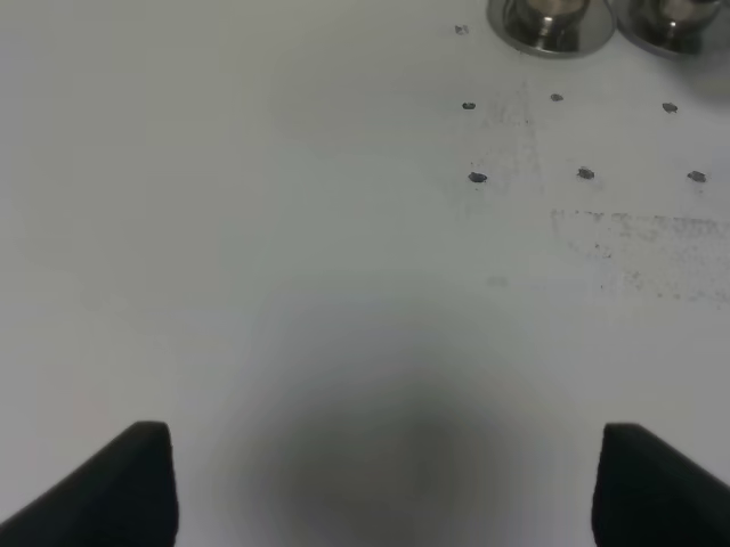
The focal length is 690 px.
For this image, determine the depth of the point at (625, 96). Use metres. Digits only. 0.478
What's the range from the camera to the point at (164, 385), in metres? Digits only. 0.344
Tell me the distance from the viewpoint to the point at (388, 448). Use metres. Digits only. 0.327
